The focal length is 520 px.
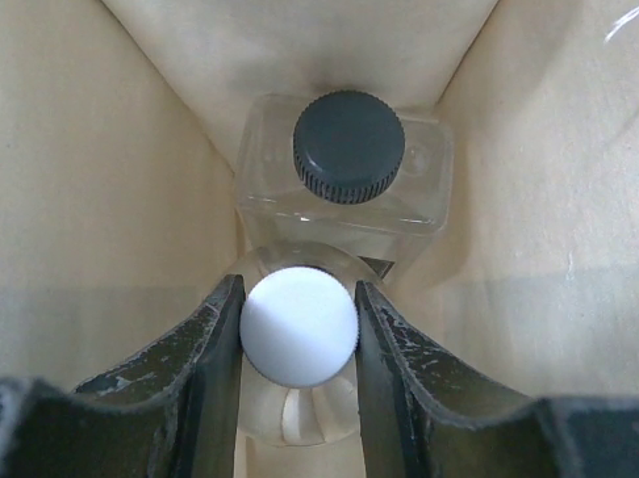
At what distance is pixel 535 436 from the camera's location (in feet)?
0.127

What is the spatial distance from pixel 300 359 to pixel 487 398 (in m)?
0.060

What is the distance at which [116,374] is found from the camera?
0.081 m

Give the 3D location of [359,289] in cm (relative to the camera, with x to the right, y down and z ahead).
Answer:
(1.1, 1.3, 13.7)

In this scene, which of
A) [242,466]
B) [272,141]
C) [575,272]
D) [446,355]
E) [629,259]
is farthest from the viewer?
[242,466]

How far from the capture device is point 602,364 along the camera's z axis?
0.425 ft

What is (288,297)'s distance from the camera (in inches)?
5.00

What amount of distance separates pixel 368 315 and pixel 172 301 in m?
0.103

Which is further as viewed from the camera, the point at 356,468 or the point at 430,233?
the point at 356,468

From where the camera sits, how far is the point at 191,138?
205 millimetres

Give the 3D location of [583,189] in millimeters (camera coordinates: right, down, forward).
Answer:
(64, -12, 126)

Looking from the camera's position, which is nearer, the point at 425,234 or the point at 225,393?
the point at 225,393

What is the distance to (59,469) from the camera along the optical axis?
4.2cm

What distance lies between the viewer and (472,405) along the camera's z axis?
69mm

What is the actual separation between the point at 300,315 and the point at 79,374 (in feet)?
0.196

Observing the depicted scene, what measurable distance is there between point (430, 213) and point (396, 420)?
0.101 m

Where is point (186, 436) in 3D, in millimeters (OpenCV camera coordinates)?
(-19, 28, 72)

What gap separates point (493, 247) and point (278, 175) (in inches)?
3.04

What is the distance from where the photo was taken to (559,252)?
0.460ft

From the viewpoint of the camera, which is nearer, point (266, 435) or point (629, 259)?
point (629, 259)

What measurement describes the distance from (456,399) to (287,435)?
0.090 meters

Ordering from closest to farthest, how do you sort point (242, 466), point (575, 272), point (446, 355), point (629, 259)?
point (446, 355)
point (629, 259)
point (575, 272)
point (242, 466)

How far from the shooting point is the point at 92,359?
5.43 inches
